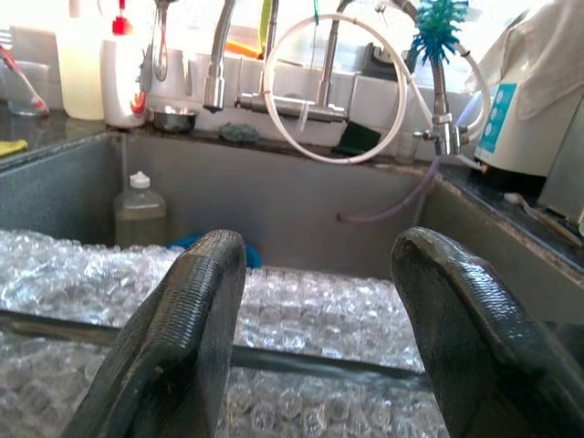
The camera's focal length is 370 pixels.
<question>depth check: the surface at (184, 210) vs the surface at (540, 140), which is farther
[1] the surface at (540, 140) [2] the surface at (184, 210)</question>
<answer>2</answer>
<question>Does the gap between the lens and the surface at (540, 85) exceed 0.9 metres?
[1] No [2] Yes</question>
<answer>1</answer>
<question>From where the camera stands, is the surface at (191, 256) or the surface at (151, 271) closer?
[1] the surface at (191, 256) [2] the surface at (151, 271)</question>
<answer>1</answer>
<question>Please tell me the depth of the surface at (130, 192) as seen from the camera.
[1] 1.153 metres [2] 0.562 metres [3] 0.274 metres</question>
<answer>2</answer>
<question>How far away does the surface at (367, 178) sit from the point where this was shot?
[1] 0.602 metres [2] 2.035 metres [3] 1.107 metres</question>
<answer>1</answer>
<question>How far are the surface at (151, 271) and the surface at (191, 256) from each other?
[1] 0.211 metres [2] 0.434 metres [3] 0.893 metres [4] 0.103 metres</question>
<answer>4</answer>
